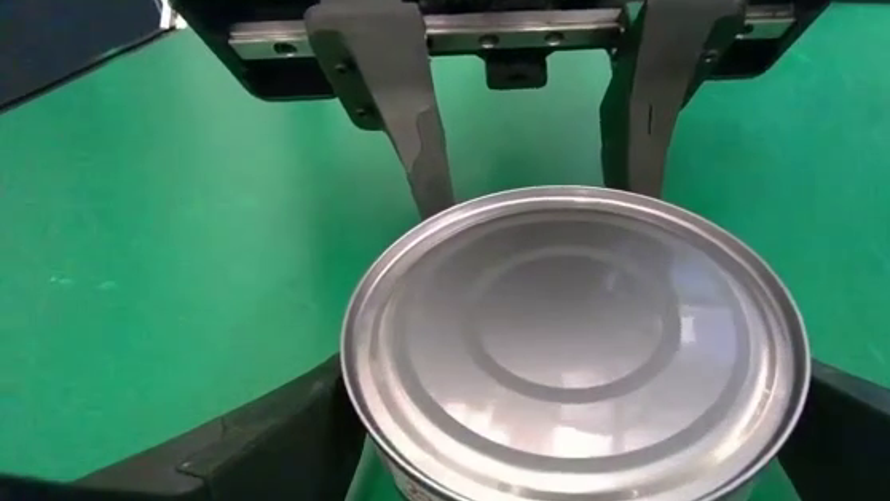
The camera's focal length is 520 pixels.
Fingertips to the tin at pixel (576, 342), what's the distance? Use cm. 2 cm in a straight line.
